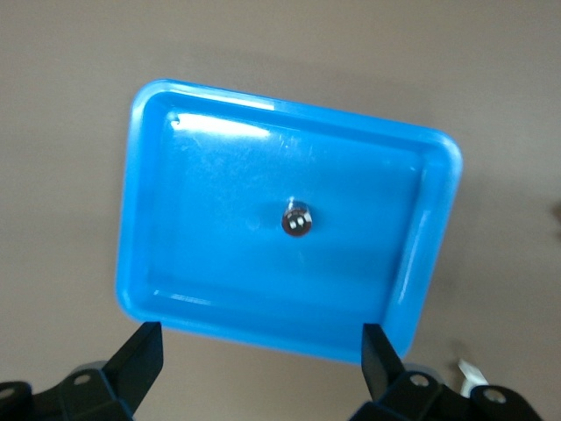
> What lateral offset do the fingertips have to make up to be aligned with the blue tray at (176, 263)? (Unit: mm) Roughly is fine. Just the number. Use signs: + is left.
115
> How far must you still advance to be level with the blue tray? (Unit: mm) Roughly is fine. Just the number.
233
